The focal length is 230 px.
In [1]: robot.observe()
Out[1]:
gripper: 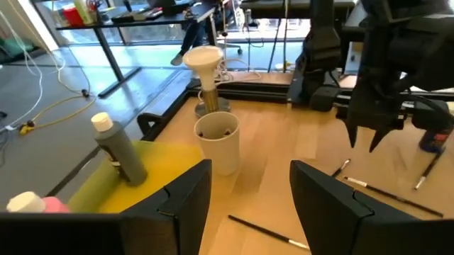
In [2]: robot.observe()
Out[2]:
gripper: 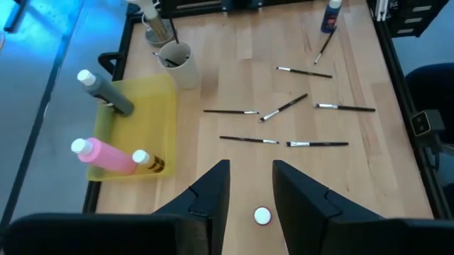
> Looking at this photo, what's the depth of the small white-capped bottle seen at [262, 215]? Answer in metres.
0.386 metres.
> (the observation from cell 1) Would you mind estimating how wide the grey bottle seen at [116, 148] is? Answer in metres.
0.044 metres.
